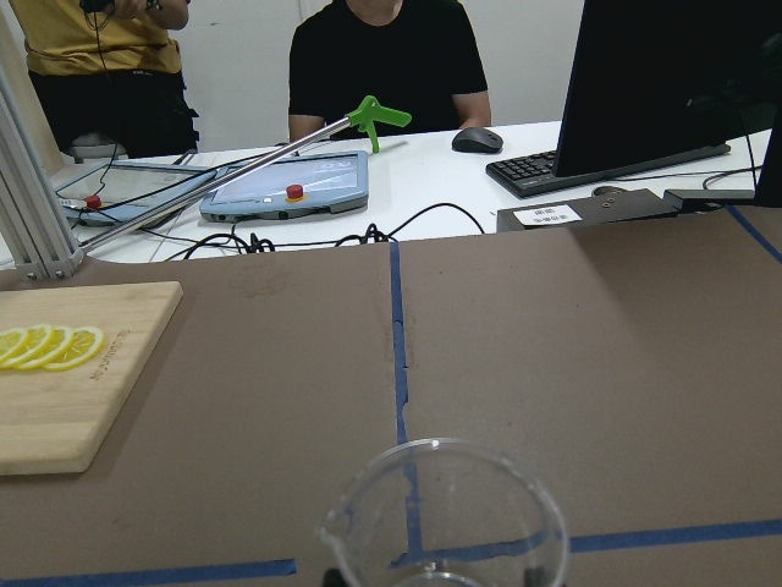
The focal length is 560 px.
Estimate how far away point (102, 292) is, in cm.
59.7
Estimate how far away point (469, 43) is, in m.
1.380
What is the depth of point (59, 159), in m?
1.308
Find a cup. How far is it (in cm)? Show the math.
Location: (444, 513)
Opposite edges: (328, 513), (560, 513)
Apparent size = 560 − 328 = 232 px
Actual size ≈ 14.6 cm
Distance = focal length × actual size / apparent size = 560 × 14.6 / 232 = 35.2 cm
